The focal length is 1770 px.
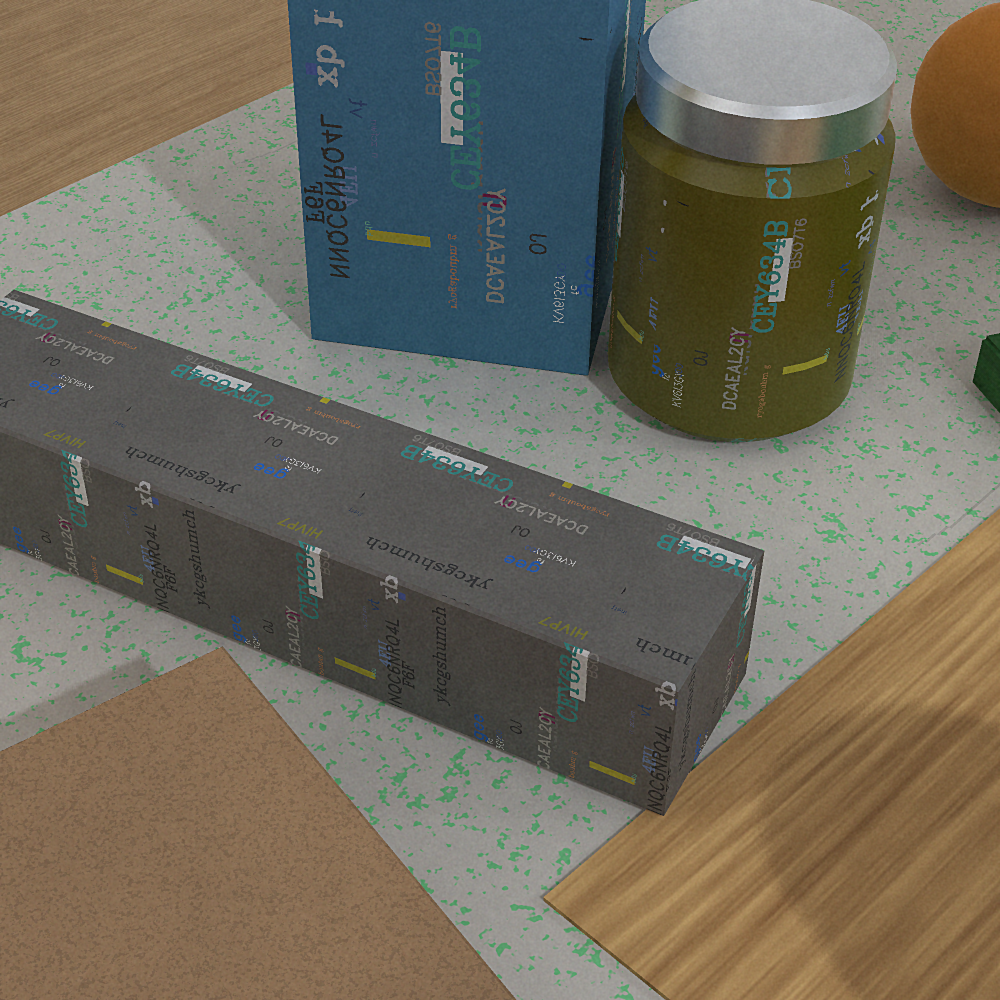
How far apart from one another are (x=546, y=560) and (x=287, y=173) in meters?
0.226

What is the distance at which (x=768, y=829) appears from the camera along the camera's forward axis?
1.147 feet

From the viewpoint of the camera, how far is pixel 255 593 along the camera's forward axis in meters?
0.372

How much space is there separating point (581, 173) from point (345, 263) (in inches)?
2.71

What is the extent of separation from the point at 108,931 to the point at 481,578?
0.101 m

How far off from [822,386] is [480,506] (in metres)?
0.110

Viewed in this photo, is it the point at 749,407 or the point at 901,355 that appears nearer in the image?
the point at 749,407

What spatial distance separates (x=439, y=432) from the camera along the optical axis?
17.45 inches

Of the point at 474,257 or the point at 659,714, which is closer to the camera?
the point at 659,714

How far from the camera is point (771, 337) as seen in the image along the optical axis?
1.356 ft

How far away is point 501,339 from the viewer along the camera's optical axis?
45.8cm

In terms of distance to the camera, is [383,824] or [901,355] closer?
[383,824]

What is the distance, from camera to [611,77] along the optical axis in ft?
1.366

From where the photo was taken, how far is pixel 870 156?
0.397 metres

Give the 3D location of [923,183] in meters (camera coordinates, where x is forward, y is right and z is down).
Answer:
(0.535, 0.128, -0.096)

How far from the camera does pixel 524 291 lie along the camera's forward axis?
44.7cm

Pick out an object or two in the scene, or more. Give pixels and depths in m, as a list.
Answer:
- jar [749,214]: 0.391 m

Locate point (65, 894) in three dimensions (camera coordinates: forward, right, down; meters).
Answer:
(0.294, -0.072, 0.065)
